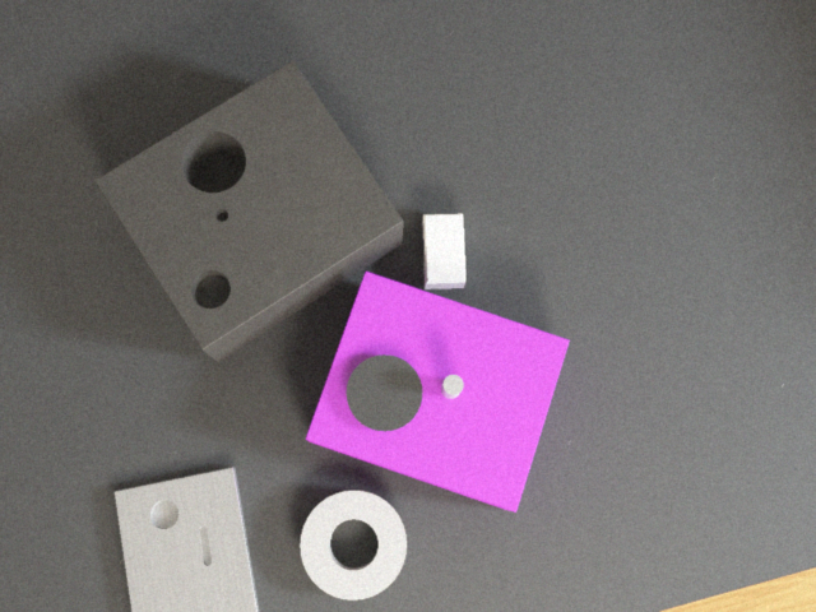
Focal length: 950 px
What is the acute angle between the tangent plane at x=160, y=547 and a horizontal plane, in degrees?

0°

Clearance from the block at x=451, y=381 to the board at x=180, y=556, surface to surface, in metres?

0.05 meters

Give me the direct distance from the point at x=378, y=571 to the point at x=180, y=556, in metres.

0.13 meters

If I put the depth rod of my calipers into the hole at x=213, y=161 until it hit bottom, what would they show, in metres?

0.04 meters

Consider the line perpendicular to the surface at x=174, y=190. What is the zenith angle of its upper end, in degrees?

0°

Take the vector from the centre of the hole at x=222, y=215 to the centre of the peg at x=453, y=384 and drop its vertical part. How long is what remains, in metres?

0.18 meters

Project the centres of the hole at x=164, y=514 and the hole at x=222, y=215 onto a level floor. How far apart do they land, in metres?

0.19 meters

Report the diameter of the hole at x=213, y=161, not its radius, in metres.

0.04 meters

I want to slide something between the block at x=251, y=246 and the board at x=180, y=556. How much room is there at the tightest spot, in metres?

0.07 meters

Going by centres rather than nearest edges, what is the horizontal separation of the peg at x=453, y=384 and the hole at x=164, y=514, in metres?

0.20 meters

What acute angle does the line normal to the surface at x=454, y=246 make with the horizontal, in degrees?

90°

